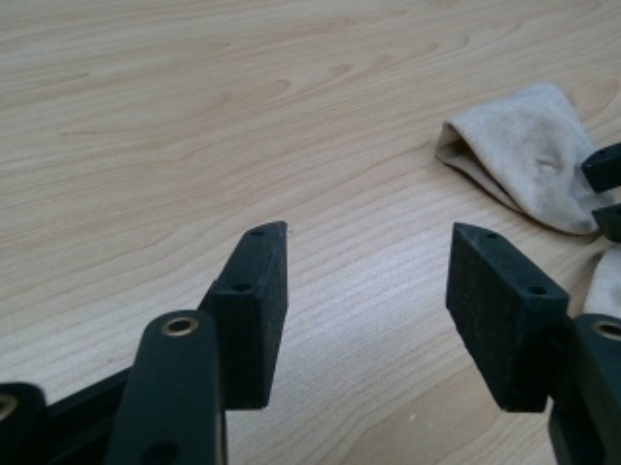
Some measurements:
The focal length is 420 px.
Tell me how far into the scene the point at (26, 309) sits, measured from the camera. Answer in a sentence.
Relative to the camera, the point at (26, 309) sits at a depth of 17.6 cm.
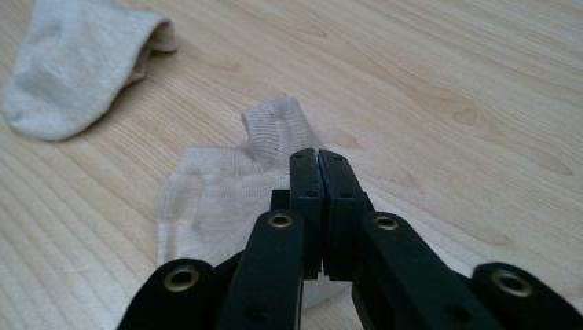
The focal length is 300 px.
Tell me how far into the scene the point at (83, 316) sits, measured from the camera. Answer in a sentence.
Relative to the camera, the point at (83, 316) sits at a depth of 12.3 cm.
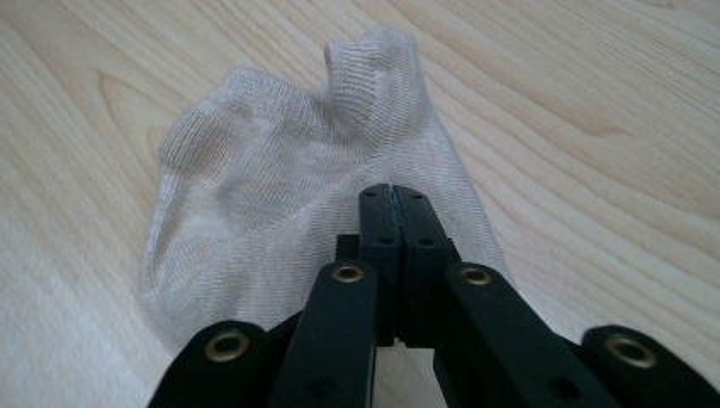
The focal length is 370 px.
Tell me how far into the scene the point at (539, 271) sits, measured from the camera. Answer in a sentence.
Relative to the camera, the point at (539, 271) sits at a depth of 11.6 cm.
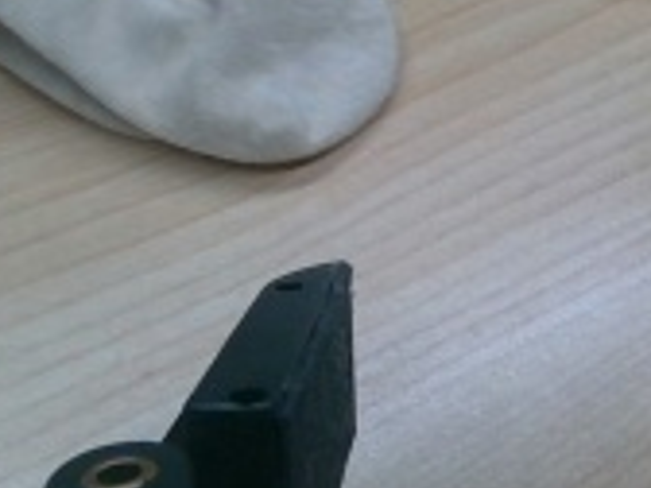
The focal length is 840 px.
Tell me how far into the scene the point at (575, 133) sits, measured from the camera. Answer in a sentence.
Relative to the camera, the point at (575, 133) sits at a depth of 18.5 cm.
